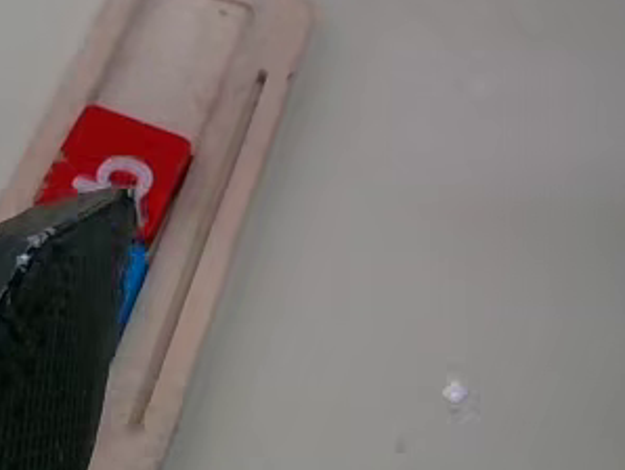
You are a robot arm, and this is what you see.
The spot at pixel (x=152, y=68) — depth, in mm? Just the number.
Answer: 225
Quick one: depth of the spot at pixel (x=462, y=410), in mm? Just the number.
Answer: 195
how much behind the spot at pixel (x=242, y=412) is the spot at pixel (x=491, y=63)
In mm, please. Just the number.
Answer: 53
